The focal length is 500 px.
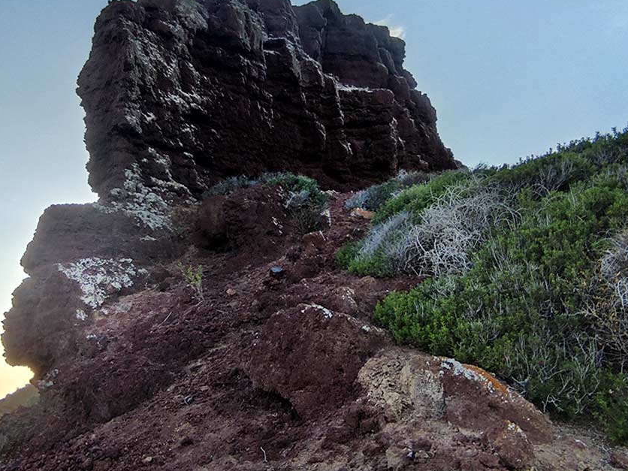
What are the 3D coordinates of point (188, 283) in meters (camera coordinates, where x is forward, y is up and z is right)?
(7.72, -0.75, -1.97)

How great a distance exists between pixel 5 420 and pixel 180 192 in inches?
267

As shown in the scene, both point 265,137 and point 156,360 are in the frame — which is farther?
point 265,137

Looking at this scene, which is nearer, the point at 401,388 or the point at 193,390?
the point at 401,388

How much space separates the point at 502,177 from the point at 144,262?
5.91 m

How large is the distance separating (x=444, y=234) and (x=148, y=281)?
4829 mm

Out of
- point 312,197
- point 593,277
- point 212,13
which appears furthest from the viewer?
point 212,13

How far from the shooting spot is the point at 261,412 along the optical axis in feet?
13.8

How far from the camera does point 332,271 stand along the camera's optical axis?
687cm

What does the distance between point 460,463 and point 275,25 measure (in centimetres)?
1838

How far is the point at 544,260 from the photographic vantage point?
4808 mm

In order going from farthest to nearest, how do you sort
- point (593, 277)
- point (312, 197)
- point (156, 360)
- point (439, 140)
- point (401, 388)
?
point (439, 140)
point (312, 197)
point (156, 360)
point (593, 277)
point (401, 388)

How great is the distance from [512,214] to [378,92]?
12636mm

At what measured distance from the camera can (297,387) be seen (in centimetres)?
415

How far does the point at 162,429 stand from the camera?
4.27 metres

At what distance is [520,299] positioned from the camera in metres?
4.55

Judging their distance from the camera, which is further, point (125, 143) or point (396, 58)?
point (396, 58)

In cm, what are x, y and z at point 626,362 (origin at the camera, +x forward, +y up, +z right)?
(409, -96, 236)

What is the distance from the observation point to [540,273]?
475 cm

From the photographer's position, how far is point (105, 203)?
9.44 metres

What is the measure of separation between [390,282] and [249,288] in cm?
223

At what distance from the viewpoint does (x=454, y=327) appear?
4.40 meters

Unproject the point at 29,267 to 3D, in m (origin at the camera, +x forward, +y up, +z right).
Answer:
(7.99, -0.53, -4.77)
